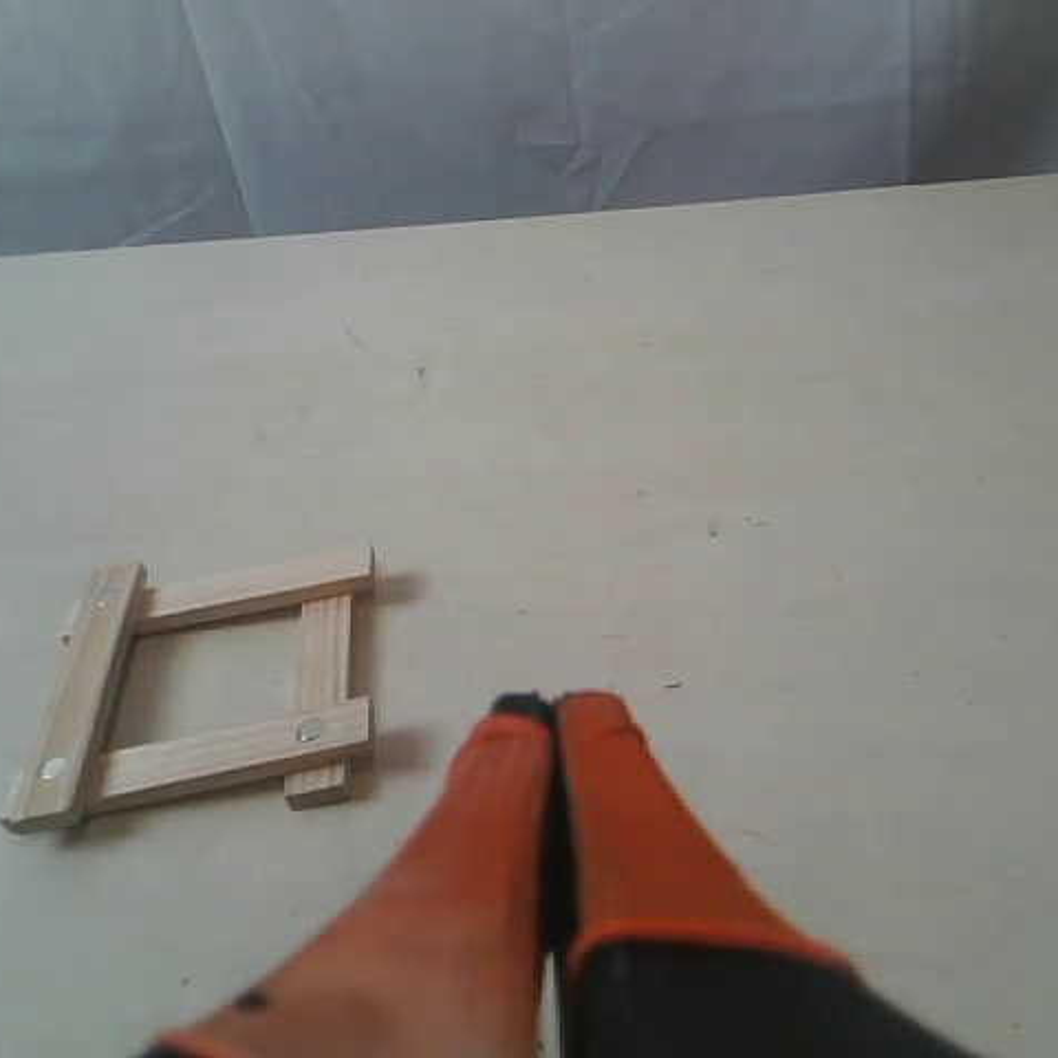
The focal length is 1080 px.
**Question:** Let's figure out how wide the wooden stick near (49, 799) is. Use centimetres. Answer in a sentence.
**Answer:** My estimate is 2.1 cm.

